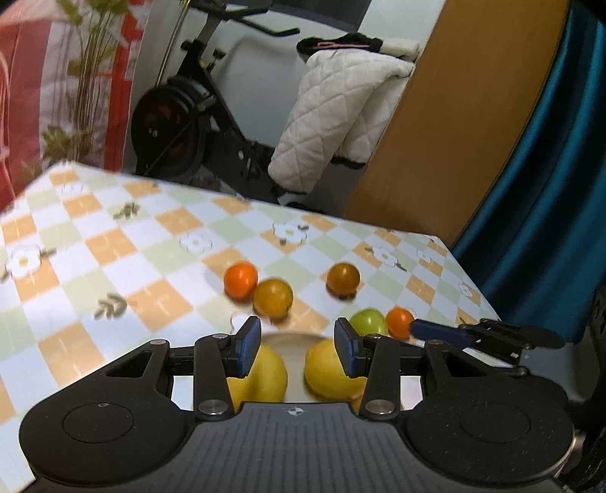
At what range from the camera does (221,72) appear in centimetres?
115.9

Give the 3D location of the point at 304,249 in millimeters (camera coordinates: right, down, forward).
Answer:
(11, -11, 433)

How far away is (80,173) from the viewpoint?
379 mm

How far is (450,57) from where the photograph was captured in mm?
463

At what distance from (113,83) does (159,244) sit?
792mm

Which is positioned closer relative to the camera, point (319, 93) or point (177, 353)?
point (177, 353)

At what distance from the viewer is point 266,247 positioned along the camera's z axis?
40.6 centimetres

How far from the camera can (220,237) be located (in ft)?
1.272

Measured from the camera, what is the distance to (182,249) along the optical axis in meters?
0.342

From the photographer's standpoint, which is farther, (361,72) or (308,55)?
(308,55)

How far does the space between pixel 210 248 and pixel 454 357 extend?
1.085 feet

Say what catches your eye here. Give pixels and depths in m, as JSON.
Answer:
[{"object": "quilted jacket", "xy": [333, 121], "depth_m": 0.736}, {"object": "wooden panel", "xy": [454, 113], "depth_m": 0.534}, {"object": "small orange", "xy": [399, 322], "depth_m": 0.339}, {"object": "shallow bowl", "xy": [292, 338], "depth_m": 0.270}, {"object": "green apple", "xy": [367, 322], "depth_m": 0.302}, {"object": "checkered tablecloth", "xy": [113, 265], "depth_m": 0.279}]

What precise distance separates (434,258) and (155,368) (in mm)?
618

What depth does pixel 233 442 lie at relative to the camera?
49 millimetres

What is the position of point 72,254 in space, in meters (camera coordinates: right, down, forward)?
(-0.270, -0.003, 0.262)

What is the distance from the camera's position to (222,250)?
1.208 ft

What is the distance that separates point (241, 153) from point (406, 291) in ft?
2.269

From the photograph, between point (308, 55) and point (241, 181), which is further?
point (241, 181)
